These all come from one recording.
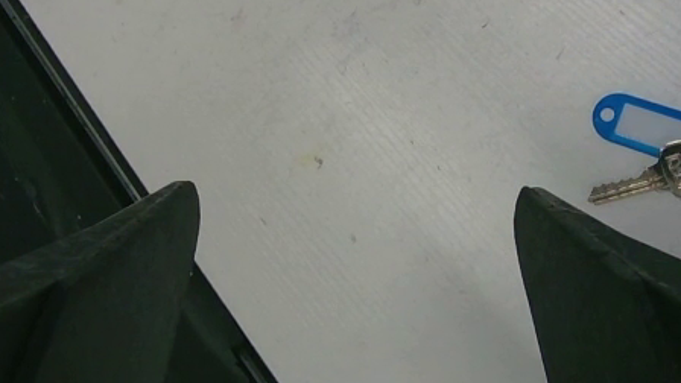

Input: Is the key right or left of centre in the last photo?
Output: right
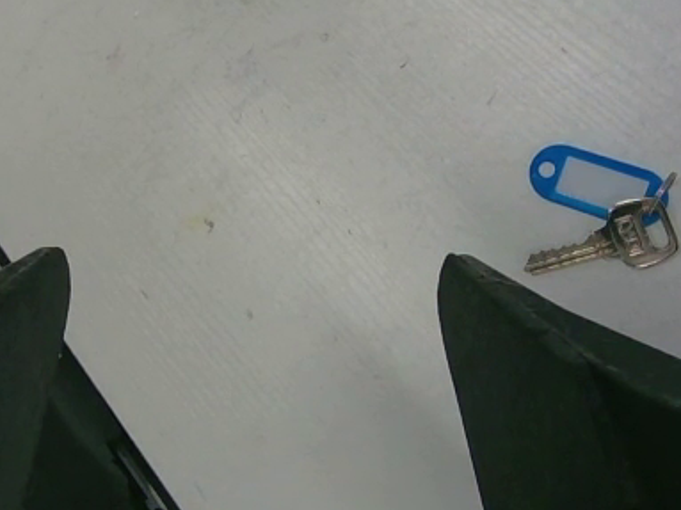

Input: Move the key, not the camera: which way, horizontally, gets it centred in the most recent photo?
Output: left
